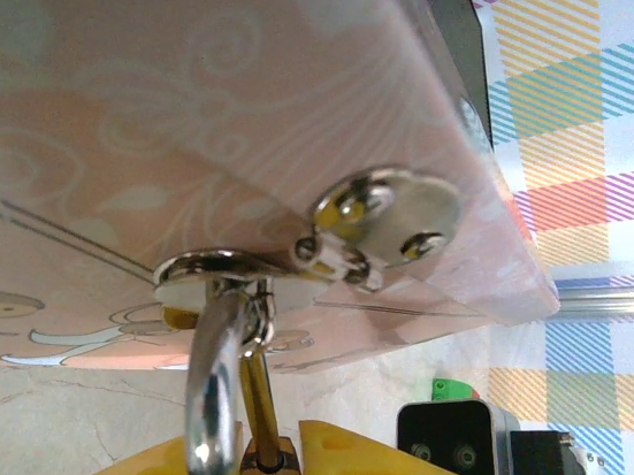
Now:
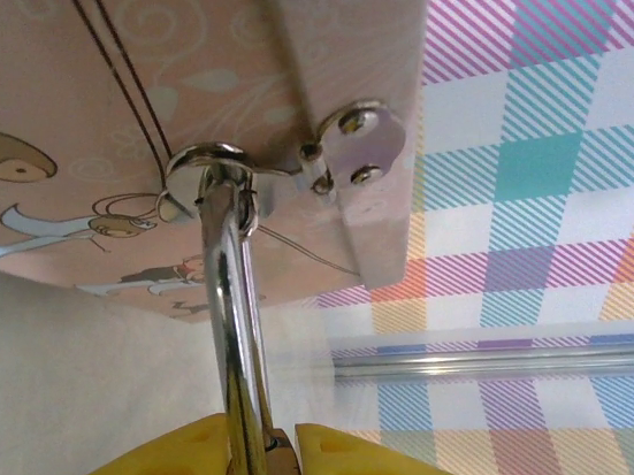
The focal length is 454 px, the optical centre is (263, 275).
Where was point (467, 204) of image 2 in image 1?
out of view
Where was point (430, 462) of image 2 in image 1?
[609, 408]
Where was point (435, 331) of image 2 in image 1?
[621, 263]
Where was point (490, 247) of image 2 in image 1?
out of view
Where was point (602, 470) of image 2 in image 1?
out of view
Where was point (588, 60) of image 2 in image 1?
out of view
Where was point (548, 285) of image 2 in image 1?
out of view
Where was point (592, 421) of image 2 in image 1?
out of view
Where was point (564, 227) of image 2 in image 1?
out of view
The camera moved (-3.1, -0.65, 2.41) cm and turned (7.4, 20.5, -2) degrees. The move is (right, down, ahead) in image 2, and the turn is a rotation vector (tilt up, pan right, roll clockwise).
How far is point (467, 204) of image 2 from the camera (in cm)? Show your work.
In image 1: out of view, so can't triangulate
Estimated depth ≈ 59.9 cm
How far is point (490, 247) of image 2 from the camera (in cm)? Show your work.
In image 1: out of view, so can't triangulate
Estimated depth ≈ 64.7 cm
